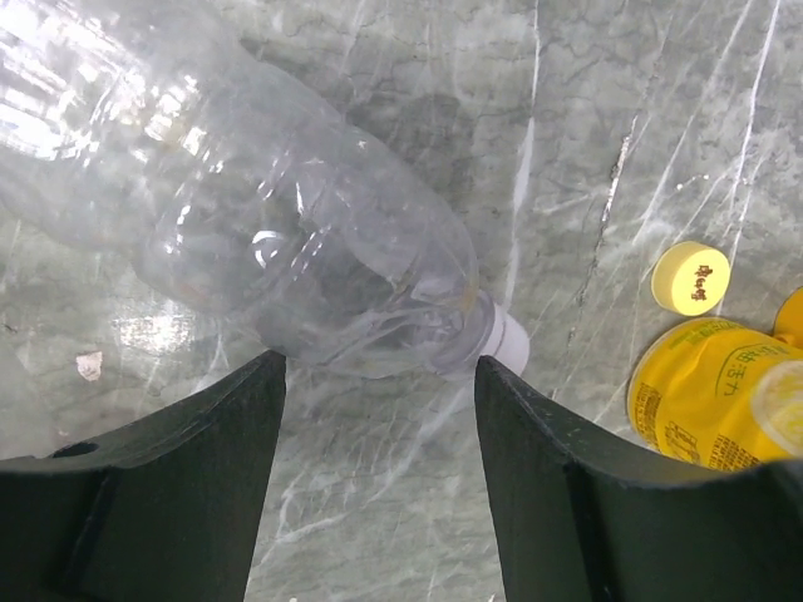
For the cap at [693, 272], what's the left/right correction for the gripper? right 12.4 centimeters
What's the along-axis gap between the gripper tips and the bottle at [163, 149]? 4.2 centimeters
which way to nudge the arm for the bottle at [163, 149], left or right left
What is the remaining forward travel for the fingers to reach the cap at [693, 272]? 5.6 centimeters
